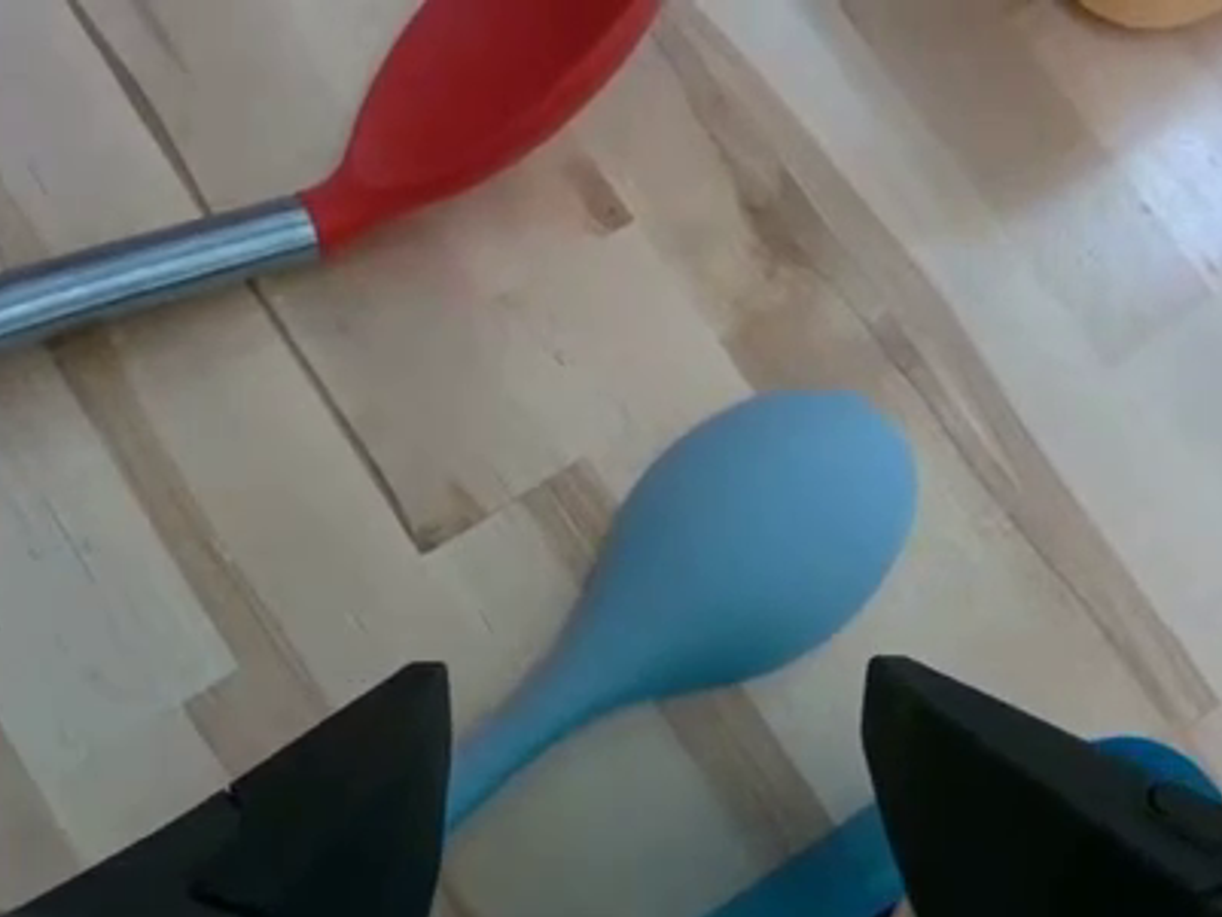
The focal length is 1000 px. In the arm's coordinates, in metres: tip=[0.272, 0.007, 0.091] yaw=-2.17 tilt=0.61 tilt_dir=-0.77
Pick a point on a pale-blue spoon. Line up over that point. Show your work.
Pale-blue spoon: at (748, 559)
Where the gripper would land: (573, 750)
Gap right in the picture ≈ 0.036 m
Gap up in the picture ≈ 0.041 m
Picture right, in the arm's axes = (cos(yaw), sin(yaw)) = (cos(-2.17), sin(-2.17)) = (-0.564, -0.826)
Picture up, in the arm's axes = (-sin(yaw), cos(yaw)) = (0.826, -0.564)
Move = gap right × picture right + gap up × picture up = 0.036 × (-0.564, -0.826) + 0.041 × (0.826, -0.564) = (0.014, -0.053) m
Goal = tip + move = (0.272, 0.007) + (0.014, -0.053) = (0.286, -0.046) m
Distance to move = √(0.014² + (-0.053)²) = 0.055 m
Already lined up (within 0.02 m)? 0.055 ≥ 0.02, so no
